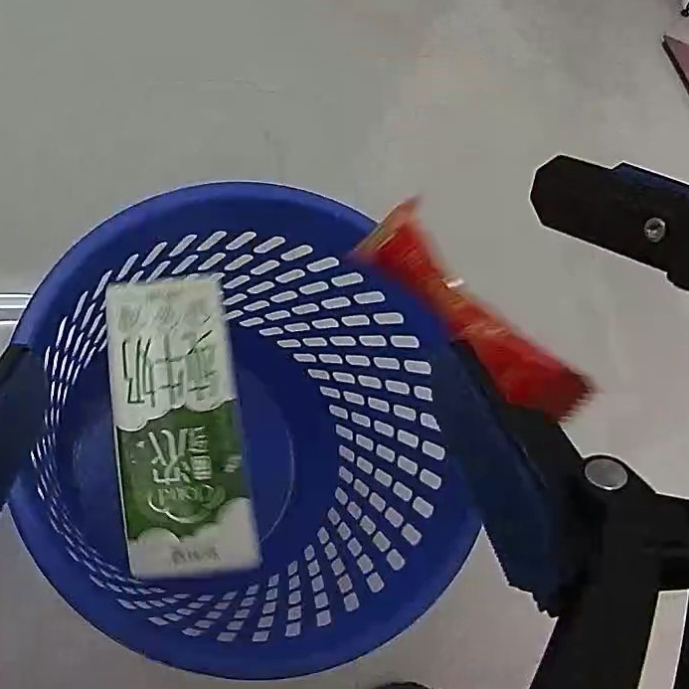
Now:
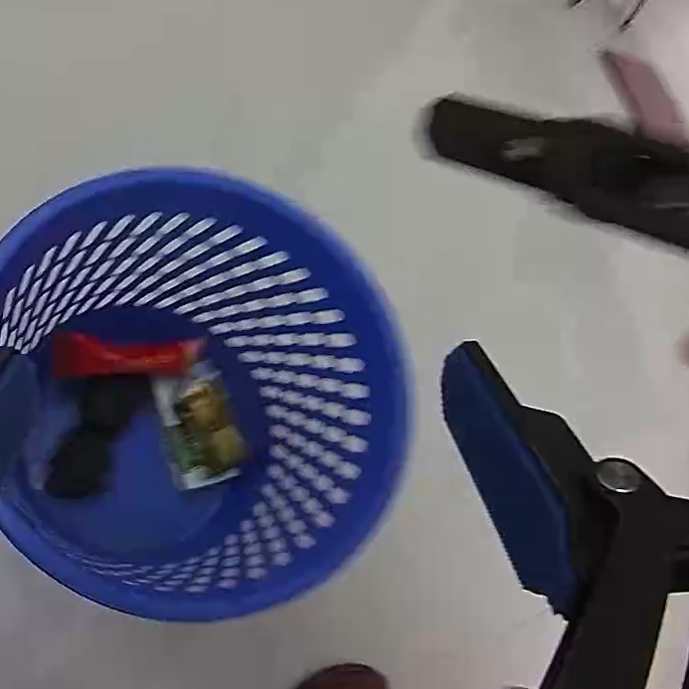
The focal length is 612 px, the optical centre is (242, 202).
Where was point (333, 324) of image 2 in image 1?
[408, 350]
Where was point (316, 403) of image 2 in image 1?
[388, 429]
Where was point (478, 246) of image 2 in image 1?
[544, 246]
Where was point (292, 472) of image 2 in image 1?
[360, 500]
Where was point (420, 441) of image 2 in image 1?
hidden
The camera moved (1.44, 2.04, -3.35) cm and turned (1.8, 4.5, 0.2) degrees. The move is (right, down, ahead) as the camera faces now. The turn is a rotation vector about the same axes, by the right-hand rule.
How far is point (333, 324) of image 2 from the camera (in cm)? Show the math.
Same point in image 1: (408, 350)
Lens distortion: too large to triangulate
Depth ≈ 39.9 cm
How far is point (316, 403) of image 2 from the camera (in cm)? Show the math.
Same point in image 1: (388, 429)
Lens distortion: too large to triangulate
Depth ≈ 41.9 cm
